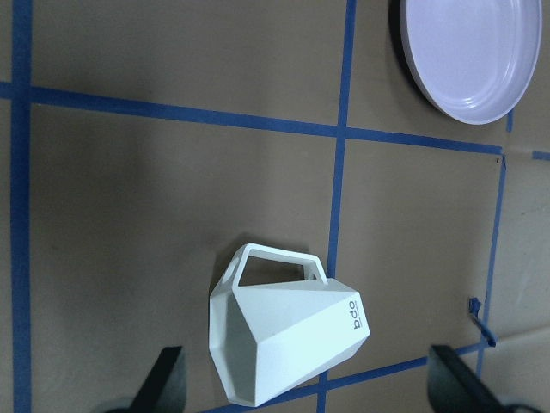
Does the end effector need a leftward or rightward shift to align with the plate at x=473, y=49?
Options: right | left
right
How far past the fingertips, in the pointing direction, is the plate at x=473, y=49?
Options: 18 centimetres | 28 centimetres
28 centimetres
Give the vertical distance between the gripper's pointing direction and the plate at x=473, y=49 in the hand-mounted camera view.
Options: up 20 centimetres | down 20 centimetres
up 20 centimetres
